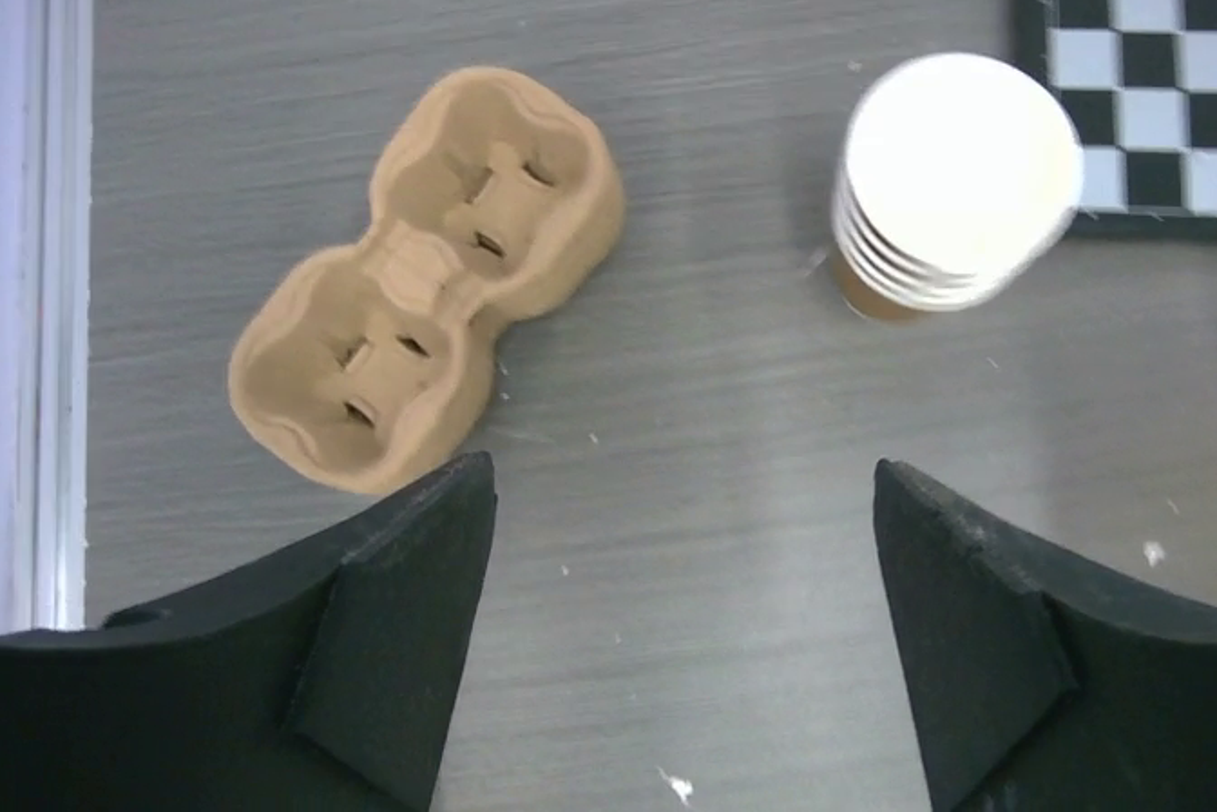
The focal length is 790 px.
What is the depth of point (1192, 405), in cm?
42.5
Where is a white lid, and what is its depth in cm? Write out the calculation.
Position in the image: (964, 167)
Edge pixels: (856, 109), (1068, 215)
Apparent size = √((1068 − 856)² + (215 − 109)²) = 237 px
Real size ≈ 9.0 cm
Depth = focal length × real size / apparent size = 790 × 9.0 / 237 = 30.0 cm
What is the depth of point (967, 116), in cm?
31.0
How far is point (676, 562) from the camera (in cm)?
42.3
